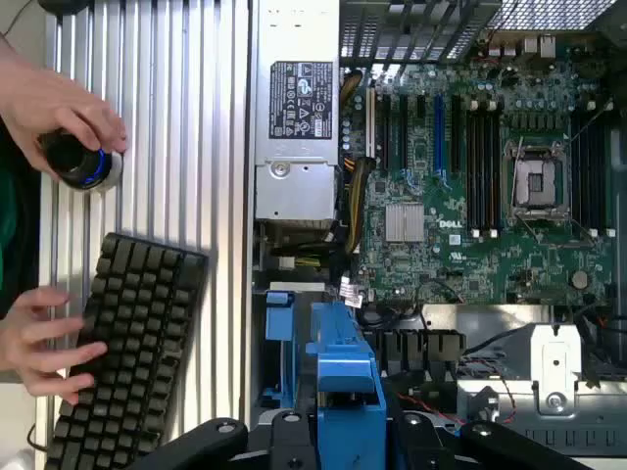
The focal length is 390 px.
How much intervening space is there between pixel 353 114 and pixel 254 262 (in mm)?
233

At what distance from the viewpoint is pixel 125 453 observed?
1.400 ft

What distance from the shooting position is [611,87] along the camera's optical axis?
444 mm

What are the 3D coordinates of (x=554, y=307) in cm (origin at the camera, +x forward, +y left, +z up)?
(45.4, -28.7, -8.1)

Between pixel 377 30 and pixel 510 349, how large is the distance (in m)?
0.357

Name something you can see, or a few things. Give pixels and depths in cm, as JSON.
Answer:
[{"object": "silver power supply", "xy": [293, 147], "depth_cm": 30.6}, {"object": "black knob", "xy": [84, 163], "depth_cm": 43.1}, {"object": "keyboard", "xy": [131, 343], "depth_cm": 43.3}]

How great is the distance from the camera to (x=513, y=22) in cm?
40.5

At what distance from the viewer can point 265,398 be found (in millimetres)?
343

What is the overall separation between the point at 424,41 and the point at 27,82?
17.60 inches

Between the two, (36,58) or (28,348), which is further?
(36,58)

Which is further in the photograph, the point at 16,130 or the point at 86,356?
the point at 16,130

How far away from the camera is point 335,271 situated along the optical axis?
1.297 ft

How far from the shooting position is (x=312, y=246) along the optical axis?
0.372 meters

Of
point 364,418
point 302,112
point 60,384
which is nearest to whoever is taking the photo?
point 364,418

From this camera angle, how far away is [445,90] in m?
0.452

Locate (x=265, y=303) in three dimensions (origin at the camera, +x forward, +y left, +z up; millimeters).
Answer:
(322, 40, -53)

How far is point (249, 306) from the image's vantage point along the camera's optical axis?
297mm

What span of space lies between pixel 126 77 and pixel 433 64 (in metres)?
0.381
